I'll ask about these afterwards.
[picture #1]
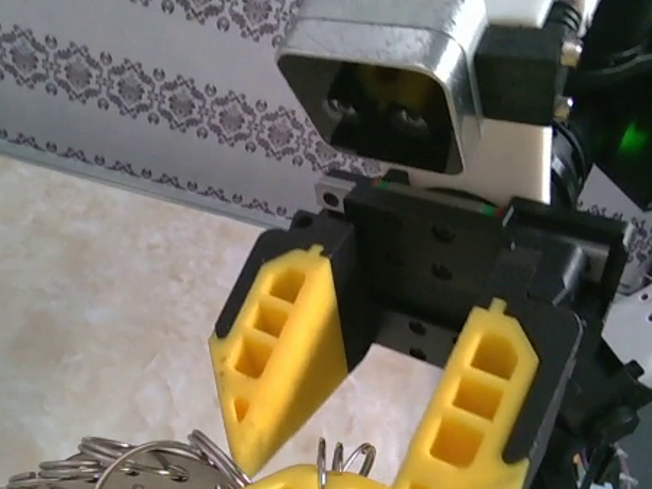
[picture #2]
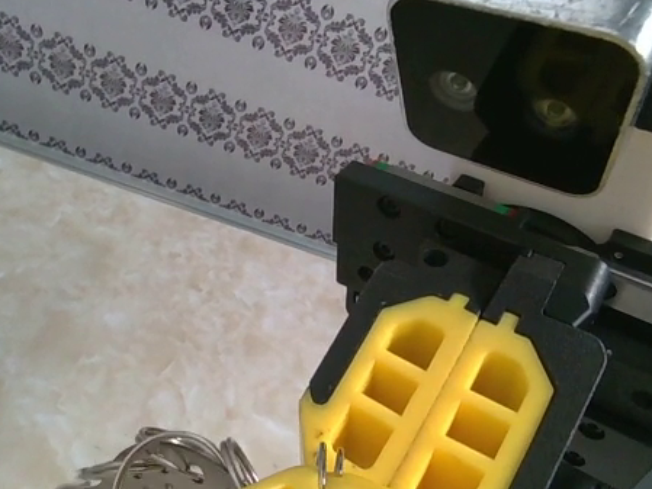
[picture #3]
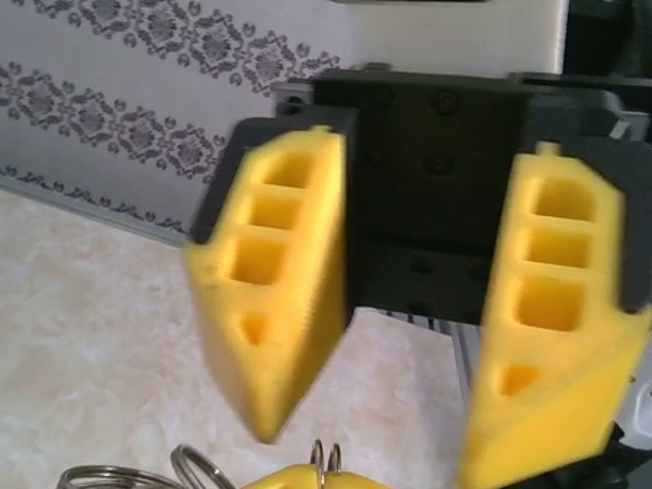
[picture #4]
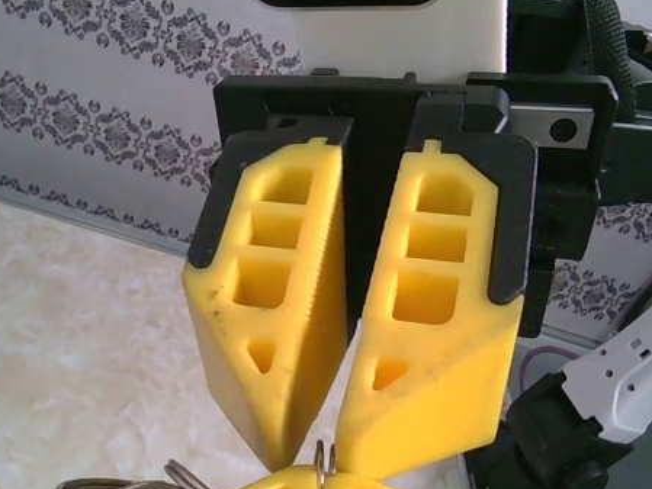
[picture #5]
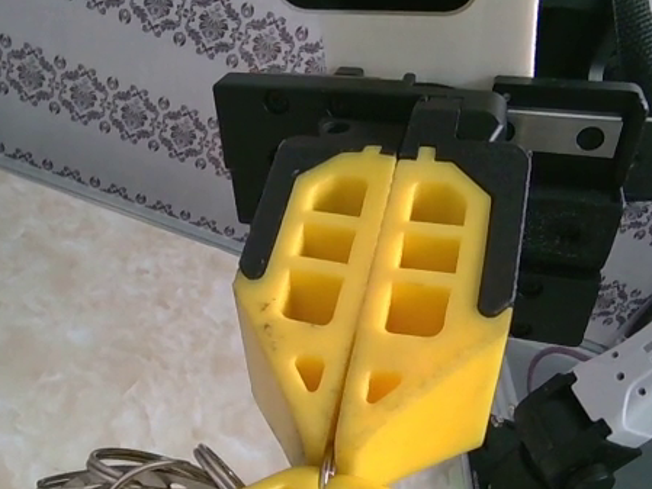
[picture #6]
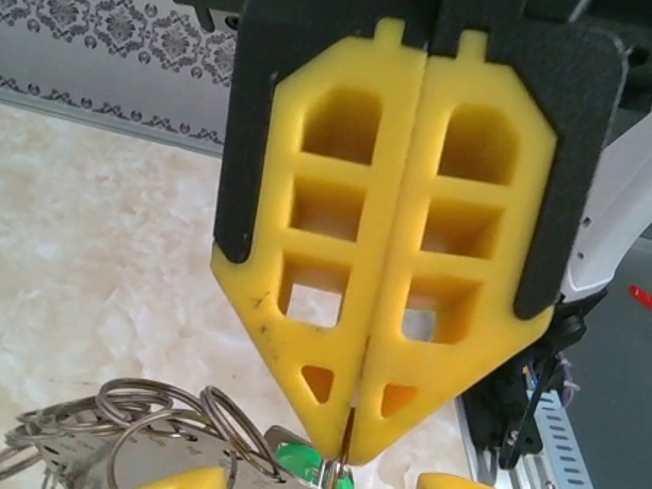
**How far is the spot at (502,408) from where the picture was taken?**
51.7 cm.

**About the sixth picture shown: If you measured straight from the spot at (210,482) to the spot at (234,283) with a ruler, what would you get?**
3.0 cm.

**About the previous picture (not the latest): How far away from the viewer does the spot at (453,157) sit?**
11.6 cm.

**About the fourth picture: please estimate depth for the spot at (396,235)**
10.4 cm.

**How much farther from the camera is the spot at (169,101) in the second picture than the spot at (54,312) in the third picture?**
16.2 cm.

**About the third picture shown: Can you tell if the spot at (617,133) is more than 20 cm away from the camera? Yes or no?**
No.

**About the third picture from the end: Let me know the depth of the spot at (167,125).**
67.0 cm.

